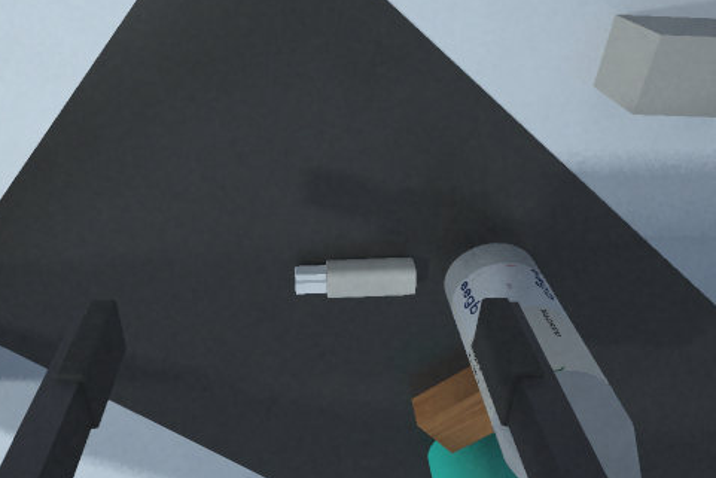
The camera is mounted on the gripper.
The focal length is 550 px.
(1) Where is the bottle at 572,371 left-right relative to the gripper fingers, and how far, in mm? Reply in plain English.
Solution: The TCP must translate sideways to align with the bottle at 572,371, by 98 millimeters to the right.
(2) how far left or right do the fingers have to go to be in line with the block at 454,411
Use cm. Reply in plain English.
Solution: I need to move sideways to line up with the block at 454,411, and the move is 8.4 centimeters to the right.
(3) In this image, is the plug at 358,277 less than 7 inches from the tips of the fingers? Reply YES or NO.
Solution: YES
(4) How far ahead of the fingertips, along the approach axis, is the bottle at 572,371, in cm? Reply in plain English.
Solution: The gripper's remaining advance to be level with the bottle at 572,371 is 2.4 centimeters.
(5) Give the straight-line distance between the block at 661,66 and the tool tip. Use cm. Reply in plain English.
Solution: From the fingertips, the distance to the block at 661,66 comes to 15.4 centimeters.
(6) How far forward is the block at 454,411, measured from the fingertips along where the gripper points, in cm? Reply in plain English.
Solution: The approach-axis offset between the TCP and the block at 454,411 is 8.4 centimeters.
